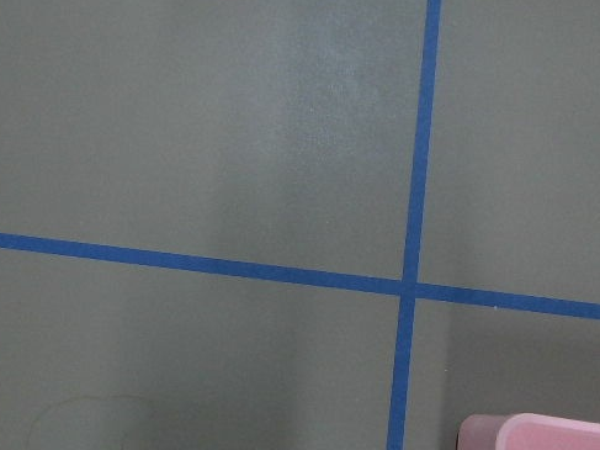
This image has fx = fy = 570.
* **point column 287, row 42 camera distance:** 41.5 centimeters
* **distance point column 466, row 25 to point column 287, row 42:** 13.0 centimeters
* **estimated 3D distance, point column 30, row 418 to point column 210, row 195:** 18.4 centimeters
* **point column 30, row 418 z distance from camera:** 35.9 centimeters
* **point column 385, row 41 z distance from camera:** 41.4 centimeters
